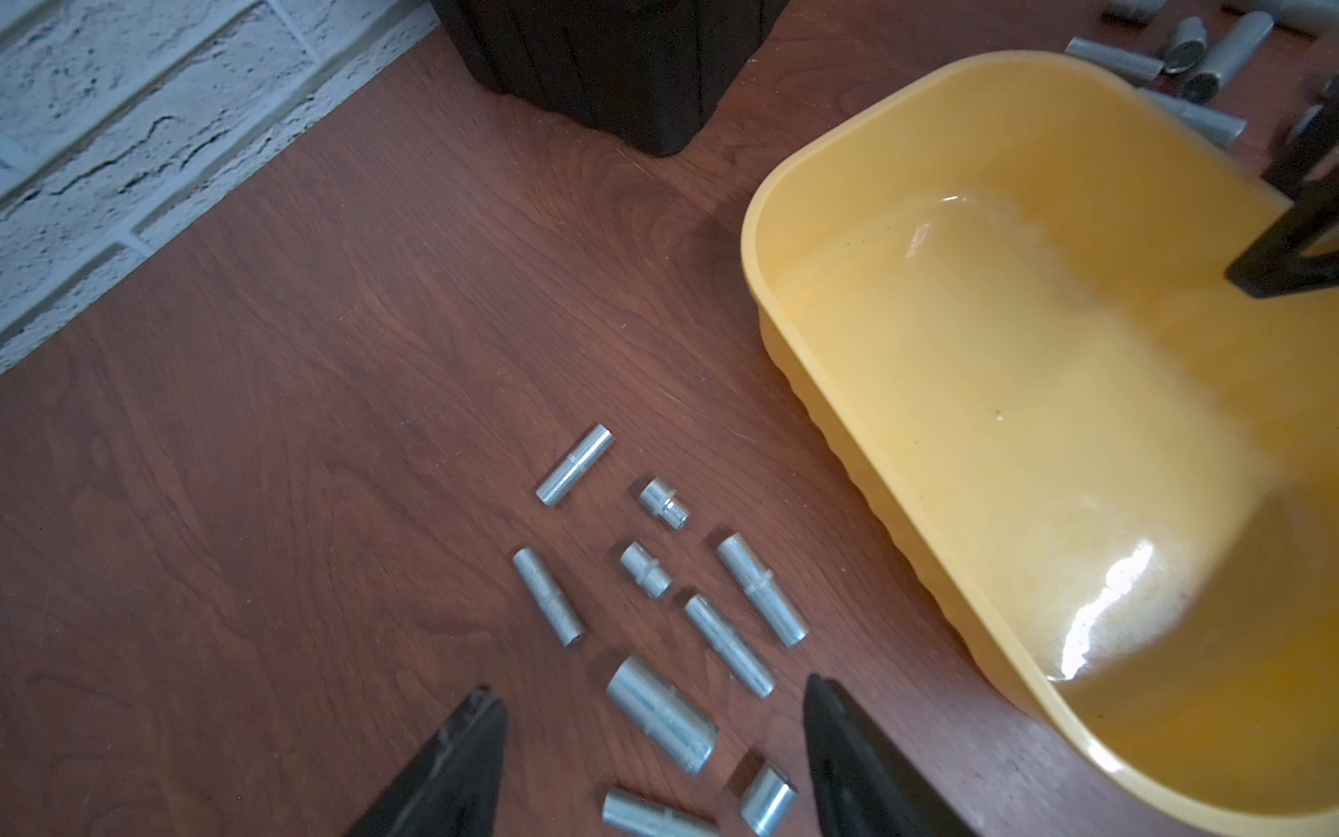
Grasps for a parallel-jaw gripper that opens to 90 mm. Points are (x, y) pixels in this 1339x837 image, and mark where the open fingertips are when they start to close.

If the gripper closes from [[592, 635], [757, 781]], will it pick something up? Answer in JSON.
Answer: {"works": true}

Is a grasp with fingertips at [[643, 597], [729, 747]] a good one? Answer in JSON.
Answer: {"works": false, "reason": "slips"}

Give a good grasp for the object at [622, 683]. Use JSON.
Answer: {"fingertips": [[635, 756], [693, 663]]}

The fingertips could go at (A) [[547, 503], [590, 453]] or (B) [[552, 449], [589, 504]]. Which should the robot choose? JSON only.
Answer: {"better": "B", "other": "finger_hits_object"}

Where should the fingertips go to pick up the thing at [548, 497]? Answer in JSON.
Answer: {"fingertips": [[534, 525], [620, 413]]}

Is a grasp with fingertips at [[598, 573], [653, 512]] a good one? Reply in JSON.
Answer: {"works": false, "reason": "slips"}

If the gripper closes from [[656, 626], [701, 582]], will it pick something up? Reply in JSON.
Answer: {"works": false, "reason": "slips"}

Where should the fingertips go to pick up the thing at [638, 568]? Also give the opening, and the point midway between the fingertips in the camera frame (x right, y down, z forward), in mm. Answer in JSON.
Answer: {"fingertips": [[625, 608], [683, 548]], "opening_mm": 37, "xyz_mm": [-3, 66, 218]}

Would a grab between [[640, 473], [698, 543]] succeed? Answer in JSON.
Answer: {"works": true}

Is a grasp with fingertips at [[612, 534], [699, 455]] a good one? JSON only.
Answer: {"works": true}

